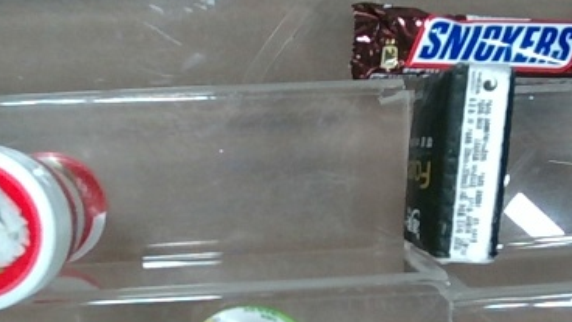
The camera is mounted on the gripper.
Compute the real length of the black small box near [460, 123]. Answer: 0.074 meters
